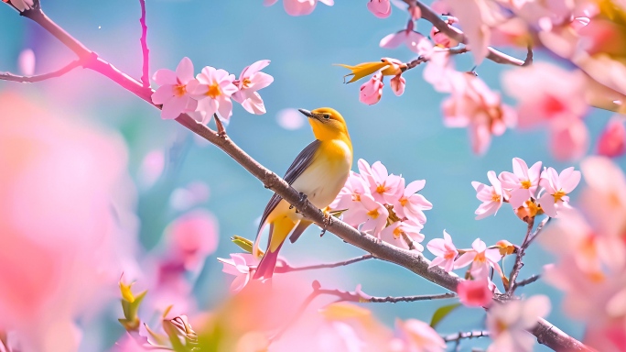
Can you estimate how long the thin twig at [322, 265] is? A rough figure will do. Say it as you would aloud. seven centimetres
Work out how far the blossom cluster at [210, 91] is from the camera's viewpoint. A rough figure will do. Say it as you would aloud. forty-two centimetres
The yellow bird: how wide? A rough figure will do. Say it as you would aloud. four centimetres
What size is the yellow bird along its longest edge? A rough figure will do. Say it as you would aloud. fifteen centimetres
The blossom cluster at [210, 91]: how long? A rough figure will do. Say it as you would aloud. seven centimetres
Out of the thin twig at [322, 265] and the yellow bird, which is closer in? the thin twig
